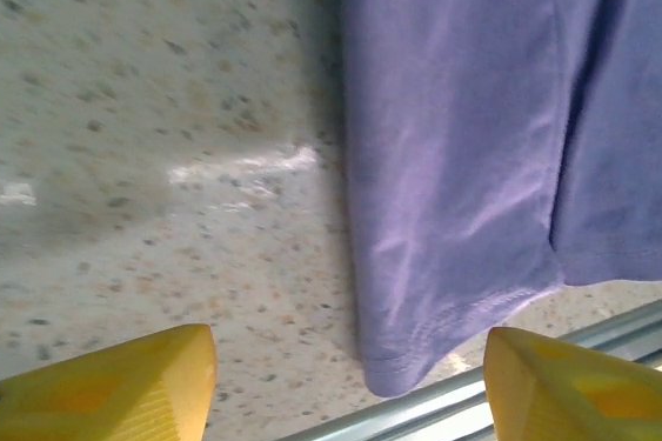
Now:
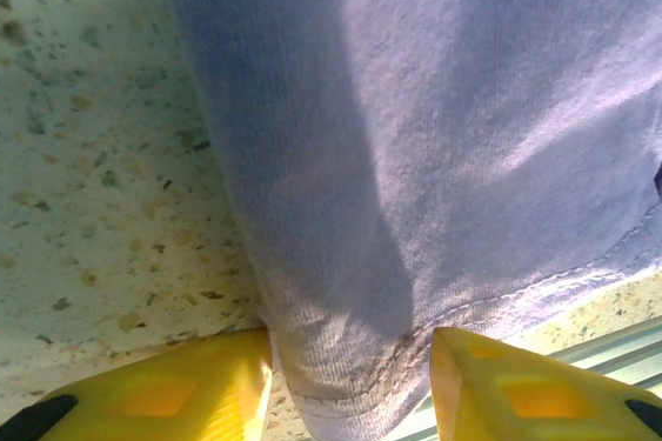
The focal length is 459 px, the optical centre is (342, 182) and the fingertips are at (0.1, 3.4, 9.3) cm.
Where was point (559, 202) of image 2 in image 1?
[496, 252]
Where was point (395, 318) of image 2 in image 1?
[417, 315]
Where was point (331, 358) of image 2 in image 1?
[390, 331]
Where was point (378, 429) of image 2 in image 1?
[410, 382]
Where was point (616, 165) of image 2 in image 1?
[523, 230]
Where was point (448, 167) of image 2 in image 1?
[439, 236]
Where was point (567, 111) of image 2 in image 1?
[493, 207]
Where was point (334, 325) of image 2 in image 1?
[391, 313]
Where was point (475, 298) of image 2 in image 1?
[457, 305]
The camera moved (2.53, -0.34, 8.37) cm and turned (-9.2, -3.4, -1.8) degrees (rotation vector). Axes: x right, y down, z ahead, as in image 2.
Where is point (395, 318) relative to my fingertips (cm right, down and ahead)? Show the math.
Same point in image 1: (417, 315)
Lens distortion: small
With the camera's turn undone = (417, 315) rotated by (9.2, 3.4, 1.8) degrees = (439, 242)
Parallax in y = 242 - 318 = -76 px
Pixels from centre = 242 - 182 = 60 px
Depth = (focal length * move down - pixels from centre * move ahead) / parallax = (459 * (-0.34) - 60 * 8.37) / (-76) = (-156.06 - 502.2) / (-76) = -658.26 / (-76) = 8.7 cm
Right of the camera = (x - centre x) * depth / focal length = (395 - 342) * 8.7 / 459 = 1.0 cm
Down from the camera = (y - centre y) * depth / focal length = (318 - 182) * 8.7 / 459 = 2.6 cm
Offset = (right, down, depth) - fingertips = (1.0, 2.6, 8.7) - (0.1, 3.4, 9.3) = (0.9, -0.8, -0.6) cm
Between the fingers? maybe
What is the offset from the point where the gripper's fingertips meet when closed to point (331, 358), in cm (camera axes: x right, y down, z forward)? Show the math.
Same point in image 1: (390, 331)
Lens distortion: small
With the camera's turn undone = (390, 331) rotated by (9.2, 3.4, 1.8) degrees = (412, 256)
Parallax in y = 256 - 358 = -102 px
Pixels from centre = 256 - 182 = 74 px
Depth = (focal length * move down - pixels from centre * move ahead) / parallax = (459 * (-0.34) - 74 * 8.37) / (-102) = (-156.06 - 619.38) / (-102) = -775.44 / (-102) = 7.6 cm
Right of the camera = (x - centre x) * depth / focal length = (331 - 342) * 7.6 / 459 = -0.2 cm
Down from the camera = (y - centre y) * depth / focal length = (358 - 182) * 7.6 / 459 = 2.9 cm
Offset = (right, down, depth) - fingertips = (-0.2, 2.9, 7.6) - (0.1, 3.4, 9.3) = (-0.3, -0.5, -1.7) cm
Between the fingers? maybe
